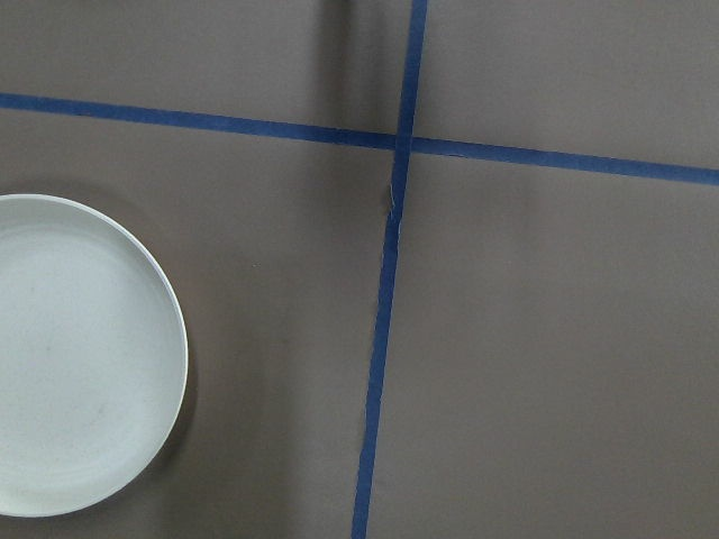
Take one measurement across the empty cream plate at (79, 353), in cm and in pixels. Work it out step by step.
True span ≈ 18.7 cm
Opposite edges: (94, 210), (94, 504)
Span in the image = 504 − 210 = 294 px
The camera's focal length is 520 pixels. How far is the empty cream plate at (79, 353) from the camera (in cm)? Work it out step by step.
Depth = focal length × true span ÷ span in the image = 520 × 18.7 ÷ 294 = 33.1 cm
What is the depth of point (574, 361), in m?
0.345
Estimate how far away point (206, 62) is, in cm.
34.2
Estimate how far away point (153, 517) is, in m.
0.355
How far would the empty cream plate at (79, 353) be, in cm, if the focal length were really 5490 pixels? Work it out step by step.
Depth = focal length × true span ÷ span in the image = 5490 × 18.7 ÷ 294 = 349.2 cm
